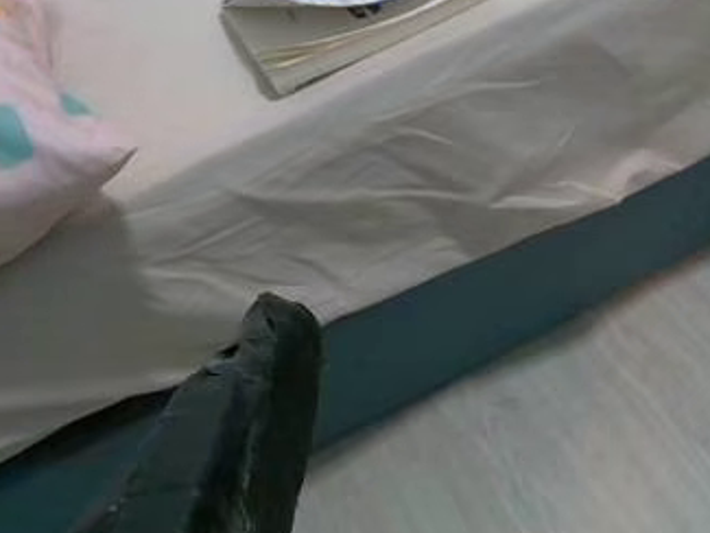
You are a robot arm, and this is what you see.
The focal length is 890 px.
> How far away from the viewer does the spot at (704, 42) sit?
0.793 metres
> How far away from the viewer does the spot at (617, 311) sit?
1.016 metres
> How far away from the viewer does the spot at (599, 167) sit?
0.836 metres
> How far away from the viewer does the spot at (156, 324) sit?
0.791 metres
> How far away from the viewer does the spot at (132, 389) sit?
0.835 metres
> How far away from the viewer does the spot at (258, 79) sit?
0.750 metres
